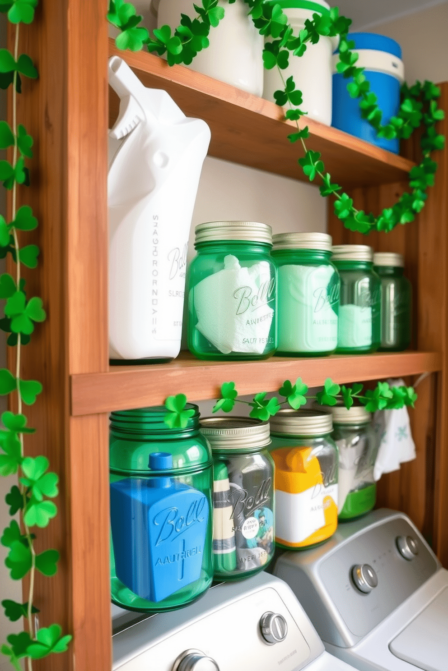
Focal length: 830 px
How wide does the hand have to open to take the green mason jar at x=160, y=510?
Roughly 10.1 cm.
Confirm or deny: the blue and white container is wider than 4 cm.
Yes.
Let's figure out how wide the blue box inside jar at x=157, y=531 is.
Roughly 9.3 cm.
